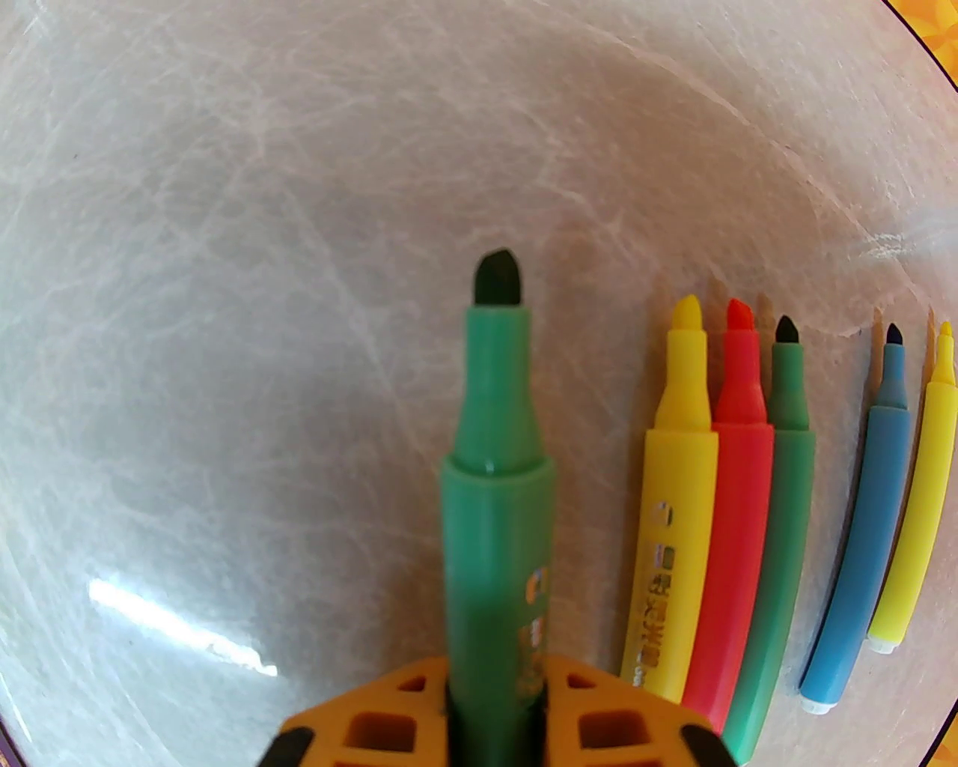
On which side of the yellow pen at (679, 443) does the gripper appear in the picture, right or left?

Left.

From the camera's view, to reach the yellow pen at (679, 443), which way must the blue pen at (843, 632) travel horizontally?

Left.

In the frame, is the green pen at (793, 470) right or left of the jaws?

Right.

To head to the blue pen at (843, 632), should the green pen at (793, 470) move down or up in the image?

Down.

